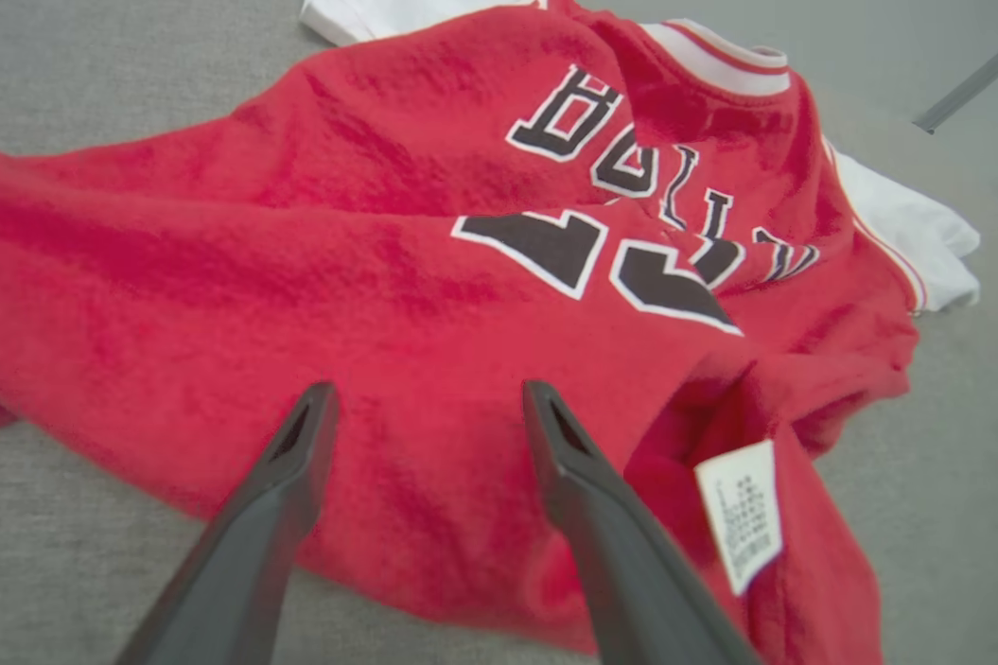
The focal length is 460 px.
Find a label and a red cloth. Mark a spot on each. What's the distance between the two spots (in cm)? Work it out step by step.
Label: pixel (740, 516), depth ≈ 10.1 cm
Red cloth: pixel (403, 236), depth ≈ 12.9 cm
Difference across the image ≈ 10.4 cm
Depth difference = 12.9 − 10.1 = 2.8 cm
Straight-line distance = √(difference across the image² + depth difference²) = √(10.4² + 2.8²) = 10.8 cm
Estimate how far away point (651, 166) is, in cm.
19.2
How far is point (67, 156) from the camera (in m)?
0.126
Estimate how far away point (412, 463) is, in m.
0.114
